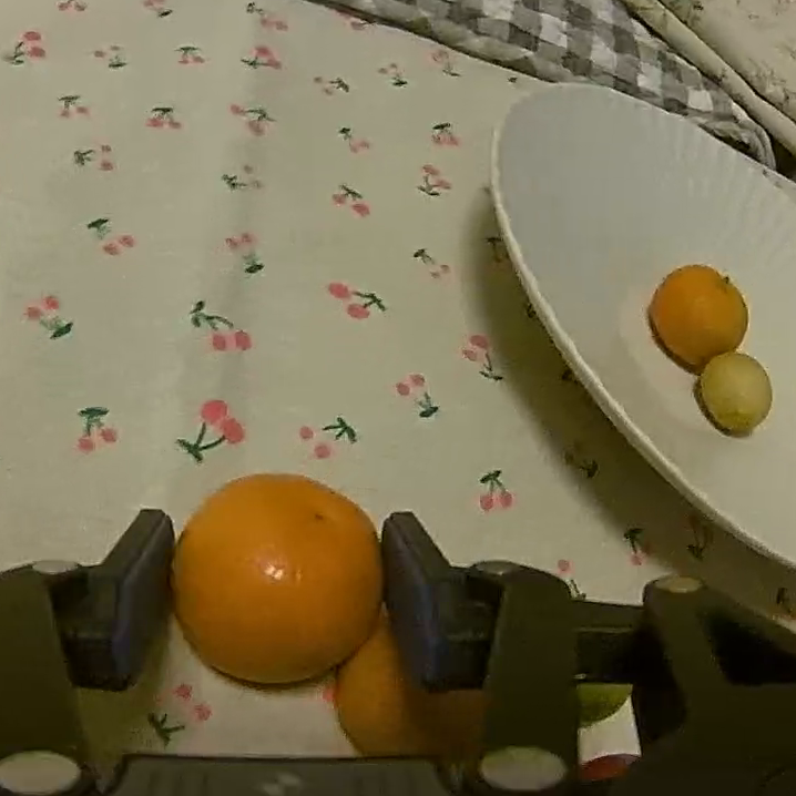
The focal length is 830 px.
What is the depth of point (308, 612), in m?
0.14
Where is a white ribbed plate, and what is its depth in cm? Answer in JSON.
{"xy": [612, 193], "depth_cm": 29.4}
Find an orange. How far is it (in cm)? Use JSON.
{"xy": [279, 559], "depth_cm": 13.7}
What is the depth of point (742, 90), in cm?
38.8
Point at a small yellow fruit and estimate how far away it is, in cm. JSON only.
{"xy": [735, 384], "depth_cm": 24.7}
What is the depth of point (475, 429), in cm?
22.4
